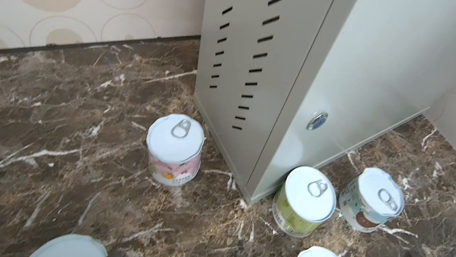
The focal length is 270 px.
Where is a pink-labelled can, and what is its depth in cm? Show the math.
Pixel: (174, 135)
Edges: (147, 145), (200, 154)
Size in pixels = √((200 − 147)² + (154 − 145)²) = 54 px
Physical size ≈ 6.8 cm
Depth = focal length × physical size / size in pixels = 270 × 6.8 / 54 = 34.0 cm
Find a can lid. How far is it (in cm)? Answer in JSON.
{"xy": [70, 255], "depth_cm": 25.7}
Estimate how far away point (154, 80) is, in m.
0.49
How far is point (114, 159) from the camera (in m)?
0.39
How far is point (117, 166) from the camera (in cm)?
38.2
